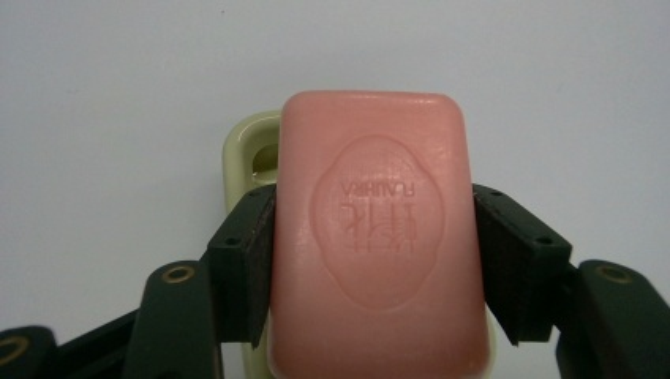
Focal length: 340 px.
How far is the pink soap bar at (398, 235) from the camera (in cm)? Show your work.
Physical span ≈ 4.8 cm
Edge pixels: (275, 235), (474, 235)
Span in the image = 474 - 275 = 199 px
Distance from the camera = focal length · physical span / span in the image = 340 · 4.8 / 199 = 8.2 cm
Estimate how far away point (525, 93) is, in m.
0.20
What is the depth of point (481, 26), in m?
0.22
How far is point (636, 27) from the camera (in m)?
0.23
